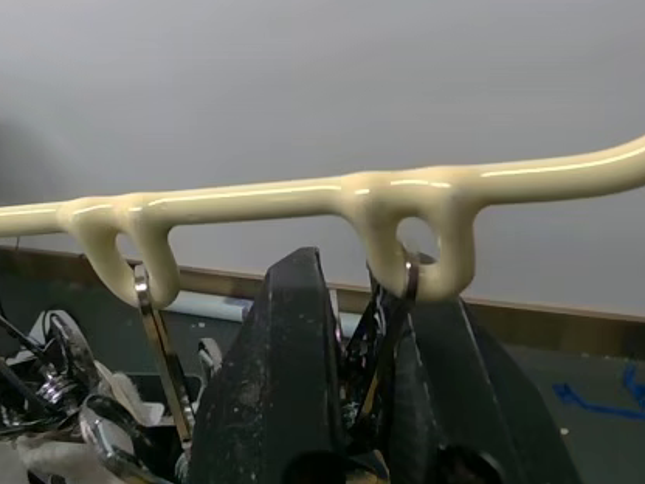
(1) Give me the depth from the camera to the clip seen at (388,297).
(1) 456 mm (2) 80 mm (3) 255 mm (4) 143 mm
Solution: 2
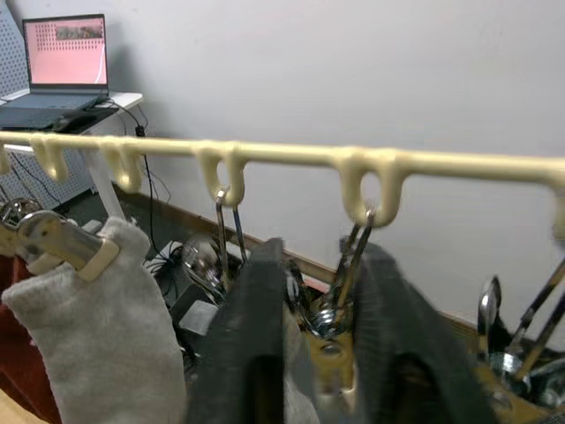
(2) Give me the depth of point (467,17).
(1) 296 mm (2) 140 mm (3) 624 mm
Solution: 3
